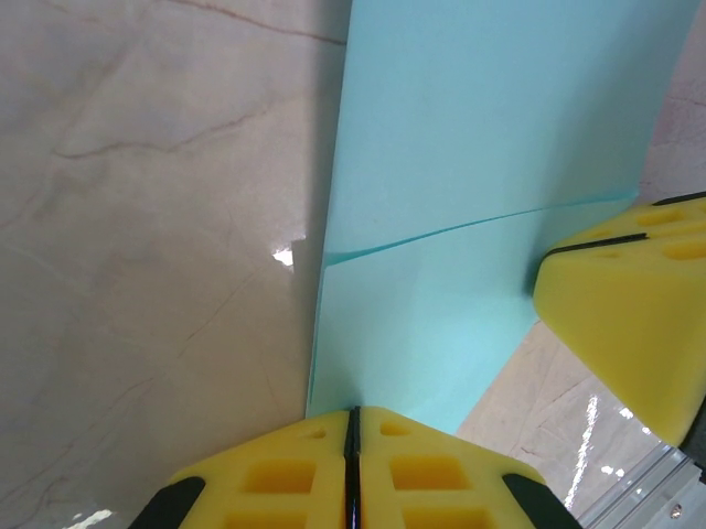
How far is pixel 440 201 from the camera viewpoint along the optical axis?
0.269ft

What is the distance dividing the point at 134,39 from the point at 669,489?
1.136ft

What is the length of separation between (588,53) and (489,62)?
2.9 centimetres

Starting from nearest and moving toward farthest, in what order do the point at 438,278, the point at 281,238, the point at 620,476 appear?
the point at 281,238
the point at 438,278
the point at 620,476

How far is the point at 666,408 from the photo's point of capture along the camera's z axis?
7.7cm

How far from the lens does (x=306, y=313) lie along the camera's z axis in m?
0.076

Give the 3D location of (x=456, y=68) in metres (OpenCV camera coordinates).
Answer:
(0.019, -0.033, 0.073)

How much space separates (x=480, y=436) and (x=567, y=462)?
69mm

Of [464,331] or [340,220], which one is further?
[464,331]

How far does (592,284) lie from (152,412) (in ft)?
0.280

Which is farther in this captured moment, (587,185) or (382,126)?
(587,185)

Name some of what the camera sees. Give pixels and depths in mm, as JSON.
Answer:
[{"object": "paper", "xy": [474, 144], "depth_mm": 82}]

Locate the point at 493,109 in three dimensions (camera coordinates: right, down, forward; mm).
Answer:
(28, -29, 81)

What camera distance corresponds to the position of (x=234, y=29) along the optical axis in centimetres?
5.4

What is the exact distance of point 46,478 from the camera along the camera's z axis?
63mm

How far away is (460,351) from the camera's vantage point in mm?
102

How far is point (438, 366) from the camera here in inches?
3.92

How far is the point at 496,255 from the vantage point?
0.096 metres
